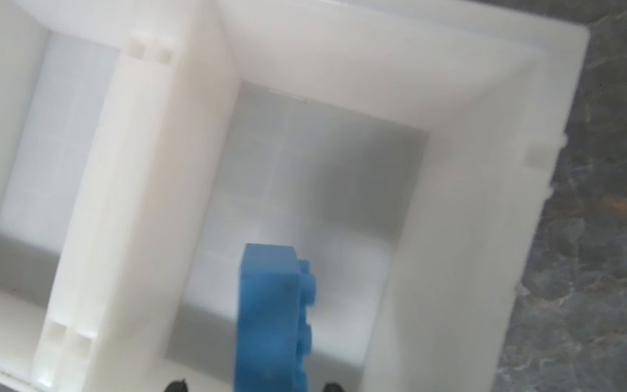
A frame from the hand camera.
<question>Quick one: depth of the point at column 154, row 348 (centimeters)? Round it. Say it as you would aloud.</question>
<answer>fourteen centimetres</answer>
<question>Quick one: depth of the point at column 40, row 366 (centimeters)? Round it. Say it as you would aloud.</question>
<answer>nine centimetres</answer>
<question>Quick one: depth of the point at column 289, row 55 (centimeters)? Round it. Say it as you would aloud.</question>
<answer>thirteen centimetres</answer>
